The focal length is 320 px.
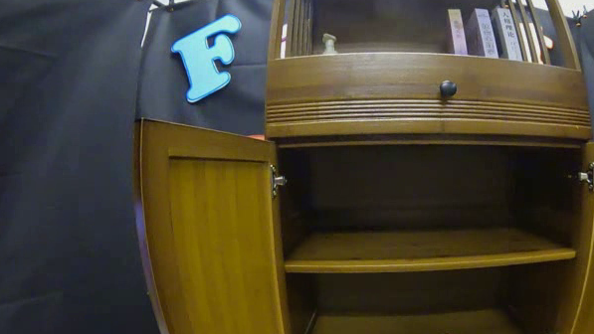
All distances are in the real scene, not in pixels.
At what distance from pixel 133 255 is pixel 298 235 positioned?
576mm

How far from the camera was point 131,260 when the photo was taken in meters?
0.84

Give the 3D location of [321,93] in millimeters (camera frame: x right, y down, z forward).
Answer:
(33, -122, 455)

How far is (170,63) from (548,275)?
1.26 metres

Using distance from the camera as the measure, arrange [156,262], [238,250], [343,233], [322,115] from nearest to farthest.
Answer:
1. [156,262]
2. [238,250]
3. [322,115]
4. [343,233]

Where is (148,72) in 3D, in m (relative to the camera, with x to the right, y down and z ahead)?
(-0.520, -0.378, 0.973)

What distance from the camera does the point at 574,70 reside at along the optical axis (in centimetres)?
36.2

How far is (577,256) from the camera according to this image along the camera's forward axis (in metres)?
0.36

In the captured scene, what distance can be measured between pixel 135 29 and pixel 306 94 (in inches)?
32.96

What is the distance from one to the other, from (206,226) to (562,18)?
0.68 m

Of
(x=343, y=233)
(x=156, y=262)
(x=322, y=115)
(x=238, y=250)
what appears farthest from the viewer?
(x=343, y=233)

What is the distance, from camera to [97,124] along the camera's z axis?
2.584 feet

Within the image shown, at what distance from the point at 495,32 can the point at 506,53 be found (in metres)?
0.07

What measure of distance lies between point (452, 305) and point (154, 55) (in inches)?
50.94

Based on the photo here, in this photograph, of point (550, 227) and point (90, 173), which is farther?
point (90, 173)

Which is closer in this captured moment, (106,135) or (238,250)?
(238,250)

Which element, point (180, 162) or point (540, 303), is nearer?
point (180, 162)

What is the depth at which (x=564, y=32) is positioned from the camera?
1.222 ft

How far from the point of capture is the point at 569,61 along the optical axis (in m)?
0.38

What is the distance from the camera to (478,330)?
1.825ft

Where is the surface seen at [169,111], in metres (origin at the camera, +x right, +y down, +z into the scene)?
(-0.418, -0.210, 0.970)

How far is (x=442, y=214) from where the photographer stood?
2.336 feet

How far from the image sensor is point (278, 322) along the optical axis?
1.482ft
